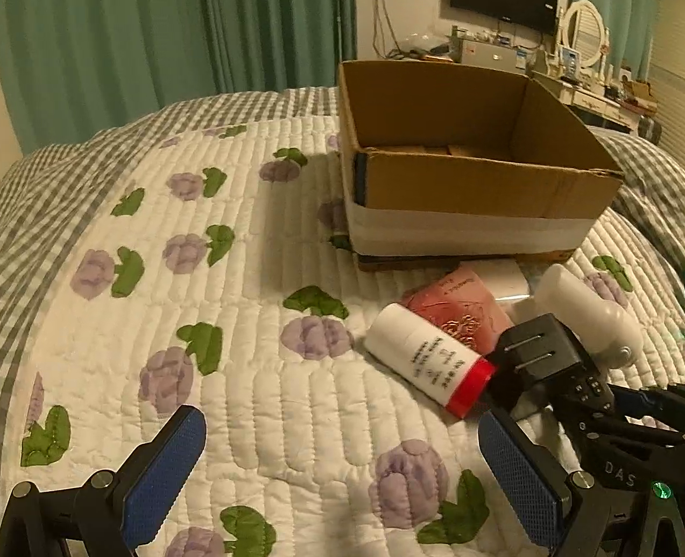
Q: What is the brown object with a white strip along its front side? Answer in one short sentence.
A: It is an open cardboard box.
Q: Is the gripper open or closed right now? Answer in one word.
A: Open
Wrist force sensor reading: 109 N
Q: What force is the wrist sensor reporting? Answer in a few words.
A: 109 N
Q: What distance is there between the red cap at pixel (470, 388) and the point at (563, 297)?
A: About 8.8 centimetres
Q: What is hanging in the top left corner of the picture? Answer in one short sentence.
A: It is a green curtain.
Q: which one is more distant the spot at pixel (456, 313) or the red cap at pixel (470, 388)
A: The spot at pixel (456, 313)
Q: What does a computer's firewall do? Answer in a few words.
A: Filters network traffic
